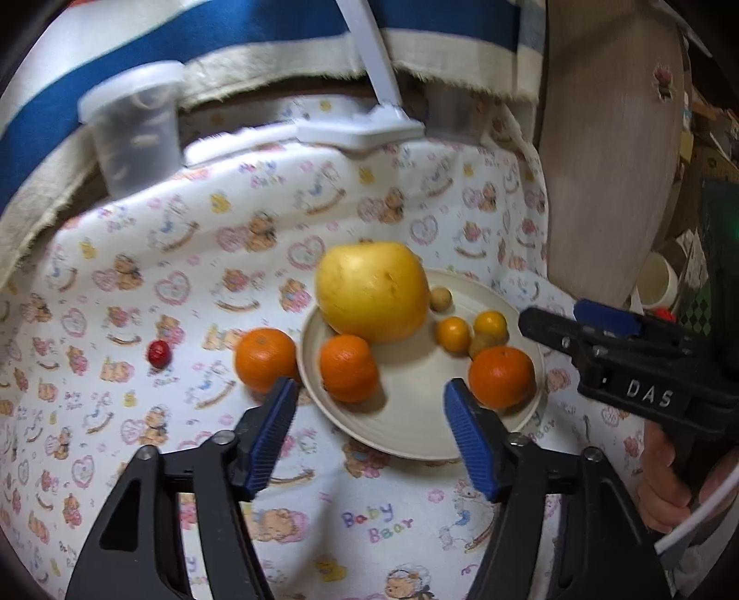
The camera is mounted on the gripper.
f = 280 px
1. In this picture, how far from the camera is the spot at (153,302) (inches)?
8.3 in.
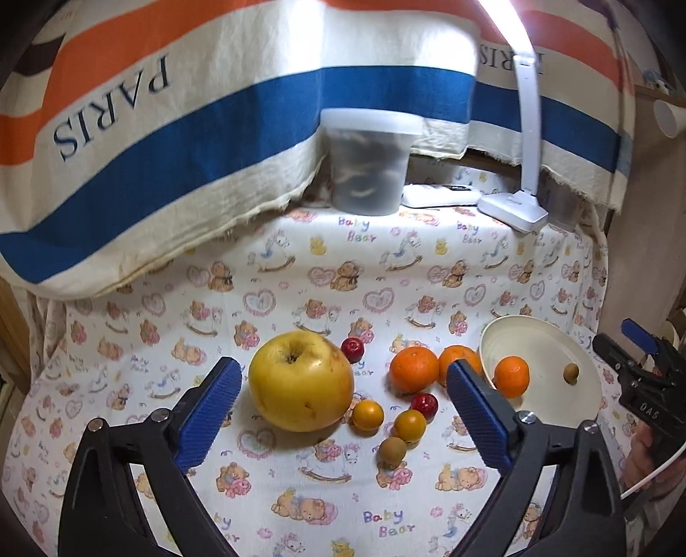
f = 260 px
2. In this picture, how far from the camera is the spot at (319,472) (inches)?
6.9 in.
